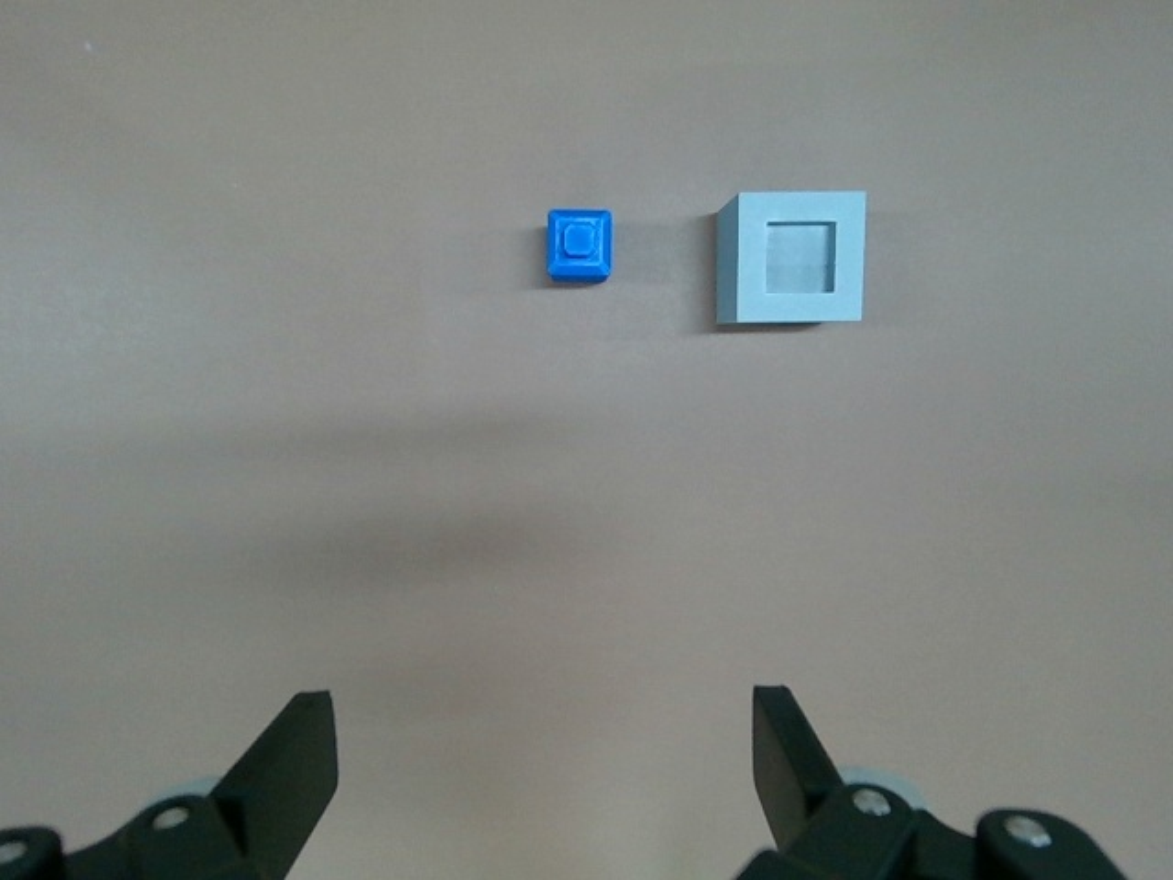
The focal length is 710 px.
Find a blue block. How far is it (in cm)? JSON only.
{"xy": [789, 246], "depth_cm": 50.9}
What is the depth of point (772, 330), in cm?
58.3
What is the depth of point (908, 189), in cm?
57.1
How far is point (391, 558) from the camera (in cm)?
59.7
